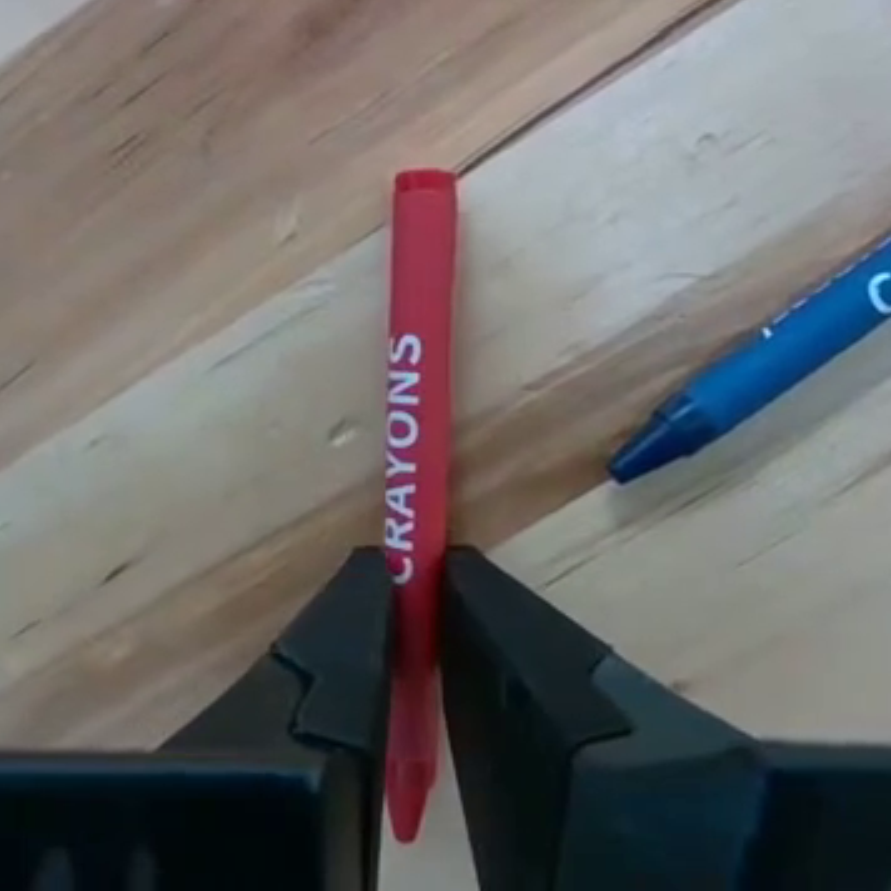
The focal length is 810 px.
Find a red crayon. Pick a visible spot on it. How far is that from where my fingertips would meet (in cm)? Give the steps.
Where the fingertips would meet: pixel (426, 592), depth ~ 11.0 cm
Red crayon: pixel (426, 188), depth ~ 8.9 cm
Forward = object depth - fingertip depth = 8.9 - 11.0 = -2.1 cm
Right of the fingertips ~ -0.2 cm
Down from the fingertips ~ -4.8 cm
Straight-line distance = sqrt(forward**2 + right**2 + down**2) = sqrt((-2.1)**2 + (-0.2)**2 + (-4.8)**2) = 5.2 cm
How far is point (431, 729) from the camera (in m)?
0.099
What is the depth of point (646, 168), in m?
0.092
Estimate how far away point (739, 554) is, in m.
0.098
